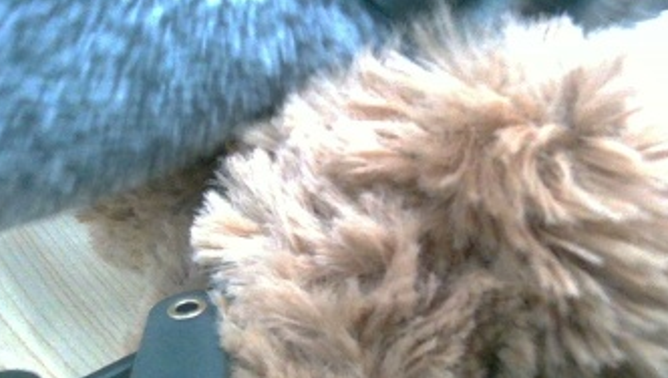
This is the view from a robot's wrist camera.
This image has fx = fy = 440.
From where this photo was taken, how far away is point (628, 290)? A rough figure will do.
2 inches

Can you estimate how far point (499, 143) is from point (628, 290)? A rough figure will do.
1 inch

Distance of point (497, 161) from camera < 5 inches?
yes

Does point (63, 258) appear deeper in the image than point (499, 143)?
yes

